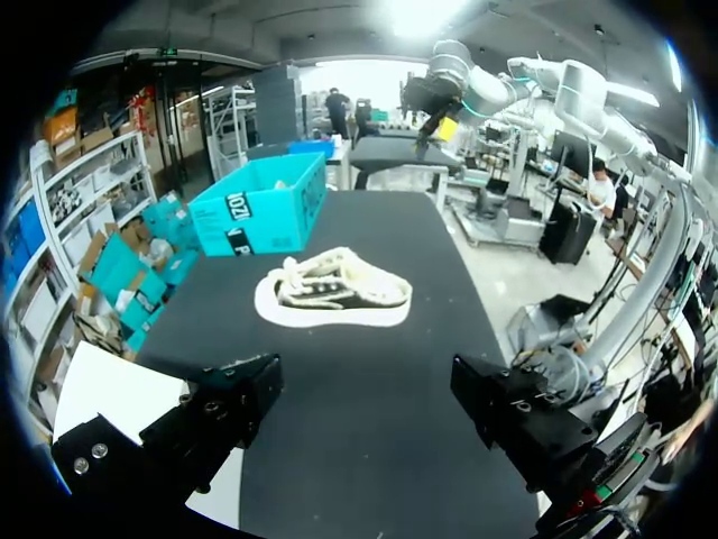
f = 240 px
(1) Which is farther away in this picture, the surface at <528, 280> or the surface at <415, 421>?
Solution: the surface at <528, 280>
(2) Please estimate how far the surface at <415, 421> lies from the surface at <488, 208>. Measure in millimetres.
Solution: approx. 2386mm
(3) Estimate depth: the surface at <285, 201>. Measure in millimetres.
Solution: approx. 450mm
(4) If you measured from the camera, how much farther would the surface at <488, 208> be than the surface at <331, 255>? Measure in millimetres.
Solution: approx. 1760mm
(5) The surface at <247, 332> — depth? Measure in millimetres.
Solution: approx. 361mm
(6) How much distance separates the camera from the surface at <539, 225>? Measure in millimetres.
Solution: approx. 1664mm
